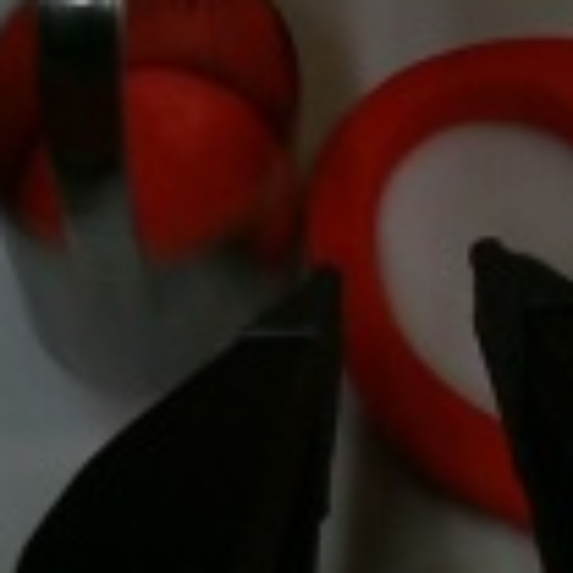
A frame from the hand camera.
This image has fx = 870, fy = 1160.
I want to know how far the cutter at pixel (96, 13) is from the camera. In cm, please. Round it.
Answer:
Approx. 11 cm.
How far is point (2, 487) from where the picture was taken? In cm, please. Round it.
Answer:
Approx. 18 cm.
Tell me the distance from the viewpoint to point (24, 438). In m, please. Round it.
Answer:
Approx. 0.18 m.
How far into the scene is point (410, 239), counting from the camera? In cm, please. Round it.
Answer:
Approx. 18 cm.
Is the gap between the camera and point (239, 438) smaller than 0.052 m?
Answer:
No.
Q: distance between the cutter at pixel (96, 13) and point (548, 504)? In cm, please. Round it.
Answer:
Approx. 8 cm.
